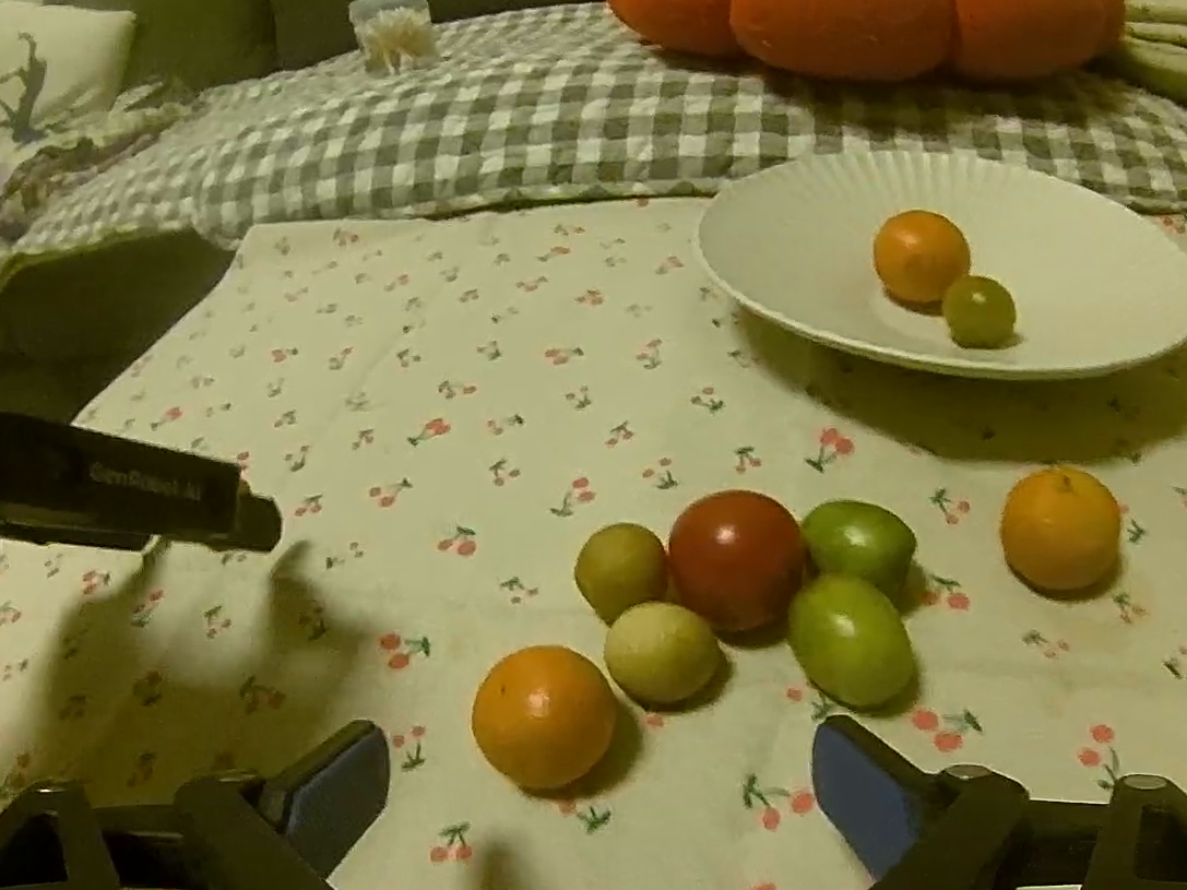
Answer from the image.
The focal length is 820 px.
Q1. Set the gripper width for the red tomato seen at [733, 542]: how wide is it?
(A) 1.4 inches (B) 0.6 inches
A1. (A) 1.4 inches

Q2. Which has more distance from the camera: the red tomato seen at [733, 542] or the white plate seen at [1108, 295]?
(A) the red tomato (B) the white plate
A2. (B) the white plate

